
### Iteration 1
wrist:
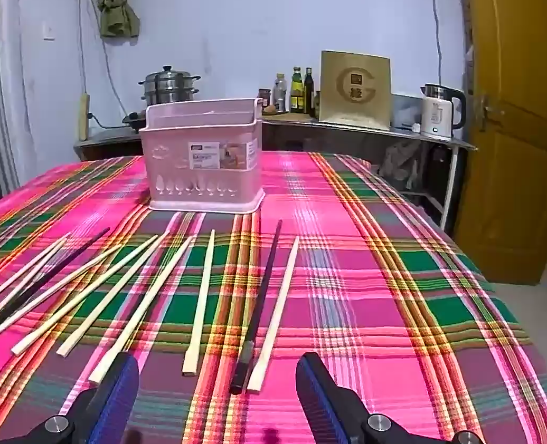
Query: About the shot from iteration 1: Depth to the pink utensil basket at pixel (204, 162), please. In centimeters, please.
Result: approx. 38.2 cm

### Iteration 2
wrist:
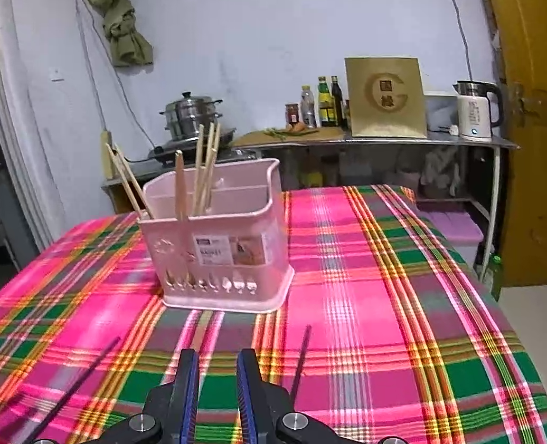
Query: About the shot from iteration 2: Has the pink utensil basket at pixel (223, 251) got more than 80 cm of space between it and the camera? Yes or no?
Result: no
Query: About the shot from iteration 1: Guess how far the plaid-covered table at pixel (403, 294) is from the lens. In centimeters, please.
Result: approx. 25.5 cm
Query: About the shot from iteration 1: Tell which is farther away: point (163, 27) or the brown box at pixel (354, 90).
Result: point (163, 27)
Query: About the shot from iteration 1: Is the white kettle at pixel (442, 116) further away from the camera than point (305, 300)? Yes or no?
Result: yes
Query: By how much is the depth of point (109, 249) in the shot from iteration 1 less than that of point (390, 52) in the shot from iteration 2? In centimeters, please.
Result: 109.2 cm
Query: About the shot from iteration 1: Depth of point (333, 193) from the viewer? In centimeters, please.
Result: approx. 48.1 cm
